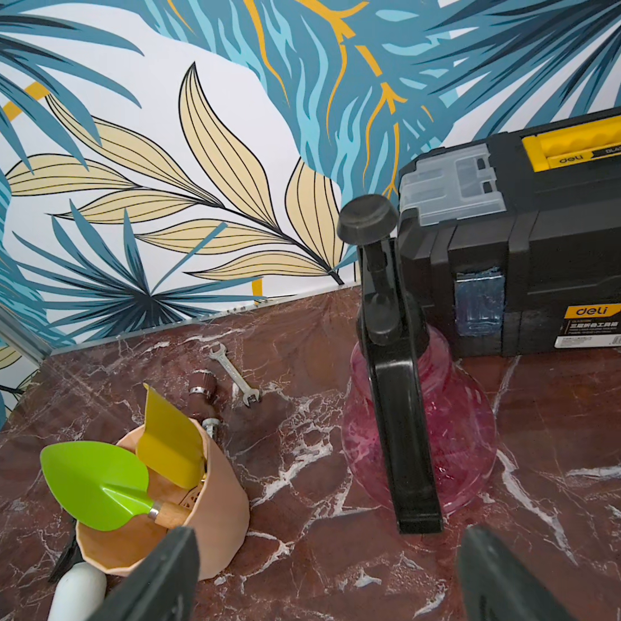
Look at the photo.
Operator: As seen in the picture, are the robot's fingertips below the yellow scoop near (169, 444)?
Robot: Yes.
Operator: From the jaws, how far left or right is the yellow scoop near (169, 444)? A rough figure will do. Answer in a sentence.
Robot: To line the gripper up with the yellow scoop near (169, 444), it needs to move 5 inches to the left.
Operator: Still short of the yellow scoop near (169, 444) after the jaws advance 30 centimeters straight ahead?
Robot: No.
